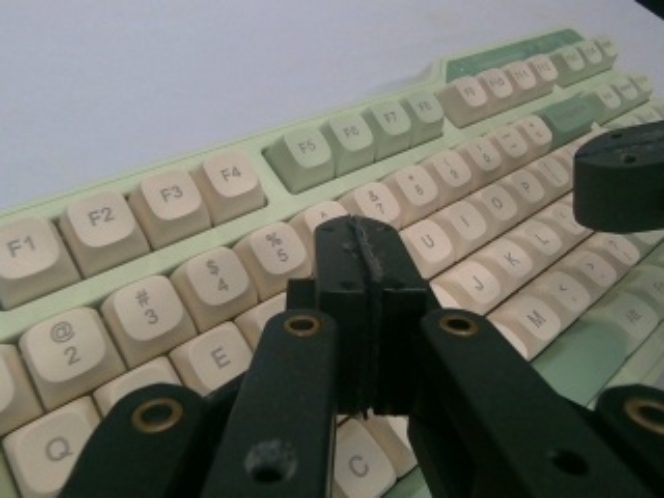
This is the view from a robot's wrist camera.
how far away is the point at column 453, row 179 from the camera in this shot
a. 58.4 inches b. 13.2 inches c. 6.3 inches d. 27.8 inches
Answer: c
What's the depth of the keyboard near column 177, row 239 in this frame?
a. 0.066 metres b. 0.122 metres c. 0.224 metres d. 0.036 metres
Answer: b
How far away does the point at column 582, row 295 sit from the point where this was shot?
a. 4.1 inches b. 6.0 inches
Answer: b
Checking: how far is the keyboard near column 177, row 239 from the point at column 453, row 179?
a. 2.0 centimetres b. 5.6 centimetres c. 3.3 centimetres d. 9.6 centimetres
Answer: d
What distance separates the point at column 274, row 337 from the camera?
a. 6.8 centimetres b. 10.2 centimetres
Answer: a
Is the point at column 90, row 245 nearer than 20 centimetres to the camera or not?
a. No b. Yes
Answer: b
